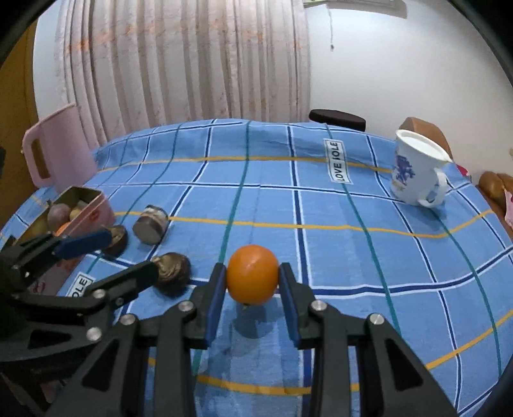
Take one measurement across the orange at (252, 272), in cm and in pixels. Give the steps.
Physical size ≈ 3.8 cm
Edge pixels: (252, 244), (252, 305)
Size in the image = 305 − 244 = 61 px
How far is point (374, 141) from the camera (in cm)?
29.8
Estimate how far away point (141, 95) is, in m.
0.816
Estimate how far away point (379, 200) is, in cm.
24.1
